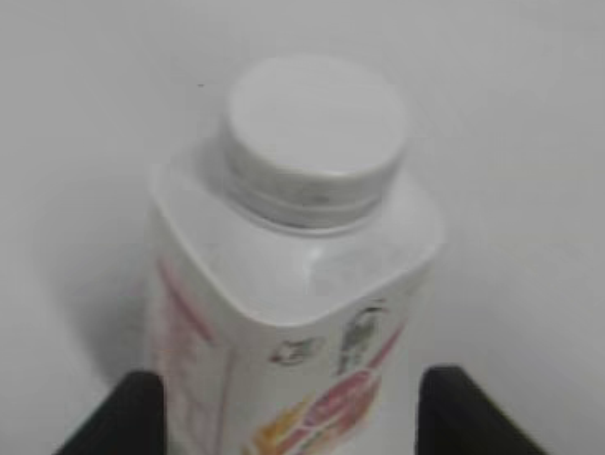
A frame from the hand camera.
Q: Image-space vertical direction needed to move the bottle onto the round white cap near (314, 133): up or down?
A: up
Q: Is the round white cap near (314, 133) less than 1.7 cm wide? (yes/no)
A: no
